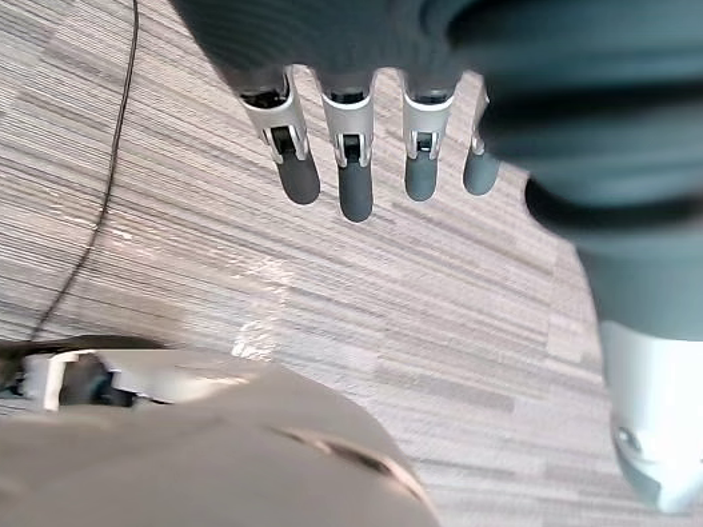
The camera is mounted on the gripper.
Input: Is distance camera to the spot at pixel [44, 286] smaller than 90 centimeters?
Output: yes
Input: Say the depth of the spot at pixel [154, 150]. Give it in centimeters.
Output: approx. 53.4 centimeters
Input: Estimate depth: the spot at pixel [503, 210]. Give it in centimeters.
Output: approx. 78.4 centimeters
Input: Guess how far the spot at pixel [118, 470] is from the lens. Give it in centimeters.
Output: approx. 13.4 centimeters
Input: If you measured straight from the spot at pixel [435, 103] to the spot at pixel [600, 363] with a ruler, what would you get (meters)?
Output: approx. 0.917 meters
